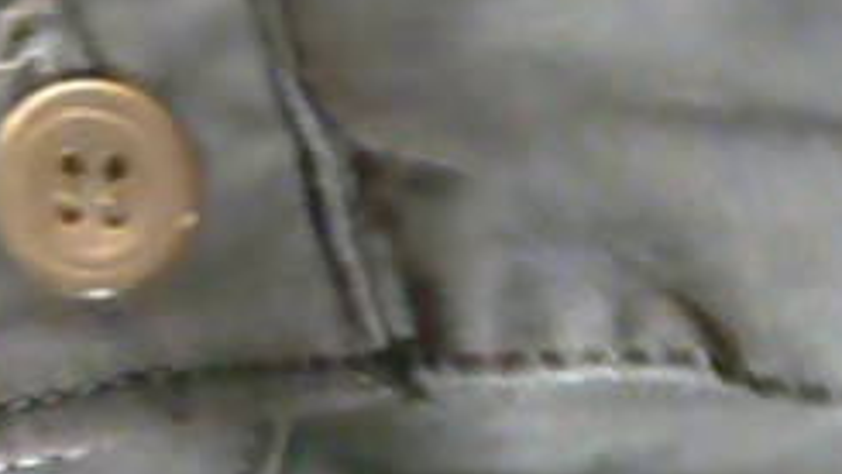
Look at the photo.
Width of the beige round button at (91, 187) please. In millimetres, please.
The real width of the beige round button at (91, 187) is roughly 18 mm.
